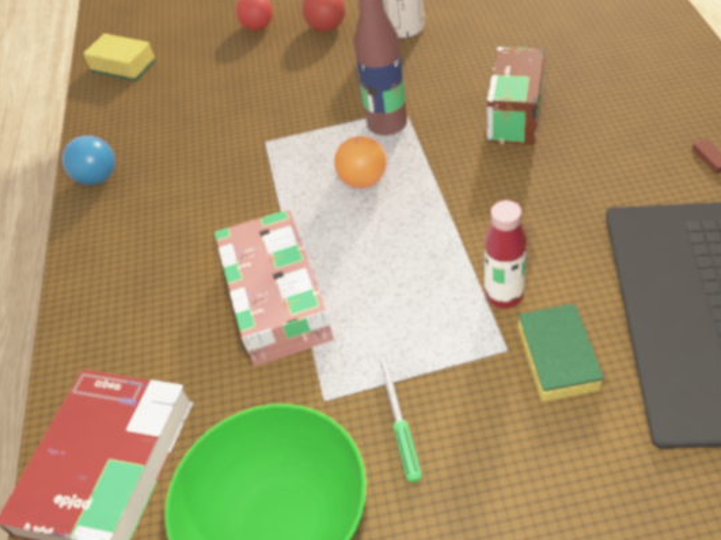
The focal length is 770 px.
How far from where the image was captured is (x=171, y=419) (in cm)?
82.3

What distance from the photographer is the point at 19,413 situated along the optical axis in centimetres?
175.0

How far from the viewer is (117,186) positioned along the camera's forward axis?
1108 millimetres

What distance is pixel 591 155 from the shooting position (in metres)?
1.029

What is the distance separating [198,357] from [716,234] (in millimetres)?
626

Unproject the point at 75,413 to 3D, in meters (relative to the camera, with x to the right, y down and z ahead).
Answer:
(-0.296, 0.150, 0.830)

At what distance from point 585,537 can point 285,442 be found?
1.000 feet

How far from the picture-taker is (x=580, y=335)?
0.817 metres

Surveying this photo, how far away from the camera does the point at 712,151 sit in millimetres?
989

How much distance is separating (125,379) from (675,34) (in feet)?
3.094

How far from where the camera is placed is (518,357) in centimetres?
84.0

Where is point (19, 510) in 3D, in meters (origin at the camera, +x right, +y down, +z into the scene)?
(-0.326, 0.232, 0.766)

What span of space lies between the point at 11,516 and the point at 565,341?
577mm

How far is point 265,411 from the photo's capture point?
2.508ft

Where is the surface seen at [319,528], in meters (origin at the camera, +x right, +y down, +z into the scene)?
(-0.039, 0.248, 0.743)

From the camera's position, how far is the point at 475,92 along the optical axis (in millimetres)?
1144
